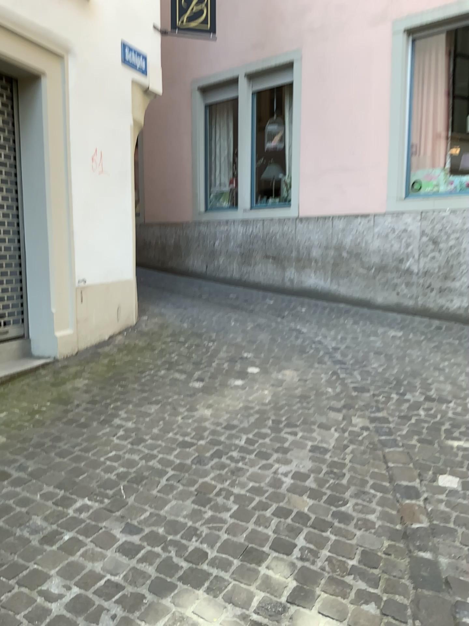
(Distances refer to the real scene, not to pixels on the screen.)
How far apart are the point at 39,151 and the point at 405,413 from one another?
11.3 feet

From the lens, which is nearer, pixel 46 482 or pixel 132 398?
pixel 46 482

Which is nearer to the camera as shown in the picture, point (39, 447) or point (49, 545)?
point (49, 545)

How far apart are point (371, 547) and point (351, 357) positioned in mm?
2572

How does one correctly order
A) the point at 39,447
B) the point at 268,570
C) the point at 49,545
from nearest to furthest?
the point at 268,570
the point at 49,545
the point at 39,447

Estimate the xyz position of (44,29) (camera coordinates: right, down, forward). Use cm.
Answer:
(-145, -214, 396)

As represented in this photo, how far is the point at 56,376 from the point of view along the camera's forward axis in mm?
3951

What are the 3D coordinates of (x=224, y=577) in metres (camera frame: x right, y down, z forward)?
(-0.04, 0.95, 1.87)

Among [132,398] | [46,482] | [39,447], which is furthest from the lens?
[132,398]

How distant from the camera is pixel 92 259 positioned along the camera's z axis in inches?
195

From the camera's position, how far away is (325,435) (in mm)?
2988

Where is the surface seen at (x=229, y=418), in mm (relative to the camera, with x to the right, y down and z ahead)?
(-36, 657, 3203)

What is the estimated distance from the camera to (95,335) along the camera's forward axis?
15.9ft

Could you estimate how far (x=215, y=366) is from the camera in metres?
4.18

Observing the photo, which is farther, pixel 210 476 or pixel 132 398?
pixel 132 398

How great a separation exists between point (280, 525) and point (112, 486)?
820 mm

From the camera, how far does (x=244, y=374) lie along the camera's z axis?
4020 millimetres

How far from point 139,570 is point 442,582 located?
3.59 feet

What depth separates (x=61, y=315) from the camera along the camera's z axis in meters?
4.48

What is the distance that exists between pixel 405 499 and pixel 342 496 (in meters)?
0.28

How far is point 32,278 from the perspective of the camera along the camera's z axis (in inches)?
173

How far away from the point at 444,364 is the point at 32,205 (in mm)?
3646

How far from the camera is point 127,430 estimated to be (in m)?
3.03
